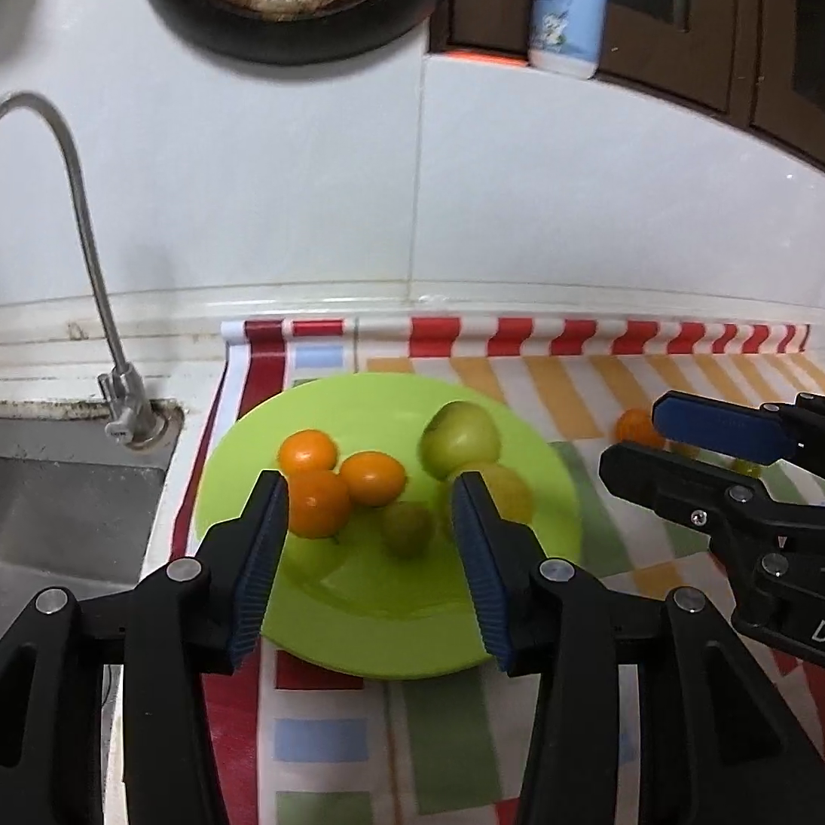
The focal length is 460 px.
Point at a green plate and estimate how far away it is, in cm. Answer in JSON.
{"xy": [356, 610], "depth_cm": 20.1}
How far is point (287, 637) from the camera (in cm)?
17.8
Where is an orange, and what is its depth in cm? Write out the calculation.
Location: (319, 501)
Edges: (319, 470), (320, 537)
Size in pixels = √((320 - 319)² + (537 - 470)²) = 67 px
Actual size ≈ 3.5 cm
Distance from the camera = focal length × actual size / size in pixels = 460 × 3.5 / 67 = 24.0 cm
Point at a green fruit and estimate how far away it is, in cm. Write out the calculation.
Location: (460, 437)
Edges: (418, 451), (495, 424)
Size in pixels = √((495 - 418)² + (451 - 424)²) = 82 px
Actual size ≈ 4.8 cm
Distance from the camera = focal length × actual size / size in pixels = 460 × 4.8 / 82 = 26.9 cm
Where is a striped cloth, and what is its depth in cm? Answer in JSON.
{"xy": [319, 750], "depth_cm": 14.9}
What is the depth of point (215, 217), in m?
0.335
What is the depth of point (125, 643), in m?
0.057
